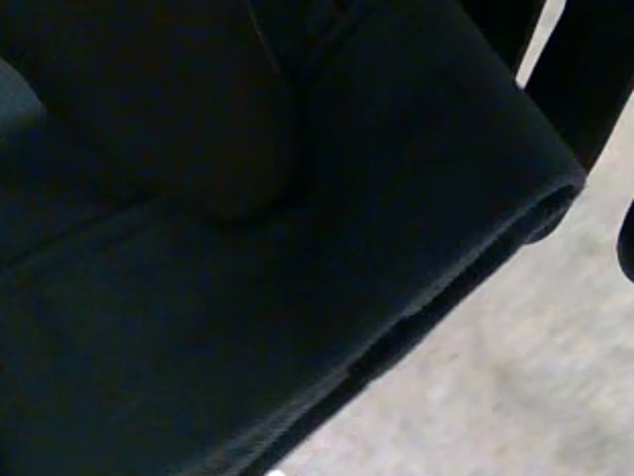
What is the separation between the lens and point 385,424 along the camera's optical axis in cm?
55.2

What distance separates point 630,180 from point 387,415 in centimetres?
22.9

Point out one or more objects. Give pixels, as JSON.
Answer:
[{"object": "waistband", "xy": [387, 88]}]

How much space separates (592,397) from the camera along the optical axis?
0.510 meters

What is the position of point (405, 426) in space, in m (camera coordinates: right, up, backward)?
(0.062, -0.130, -0.548)

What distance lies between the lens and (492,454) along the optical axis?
531mm

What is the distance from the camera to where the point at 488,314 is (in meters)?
0.529

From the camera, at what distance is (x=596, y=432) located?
0.510 meters

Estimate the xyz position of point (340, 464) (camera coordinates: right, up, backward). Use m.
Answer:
(0.017, -0.160, -0.562)

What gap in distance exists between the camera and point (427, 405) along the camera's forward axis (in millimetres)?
543

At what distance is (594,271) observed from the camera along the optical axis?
508 millimetres

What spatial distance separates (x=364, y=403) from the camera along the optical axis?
1.821ft
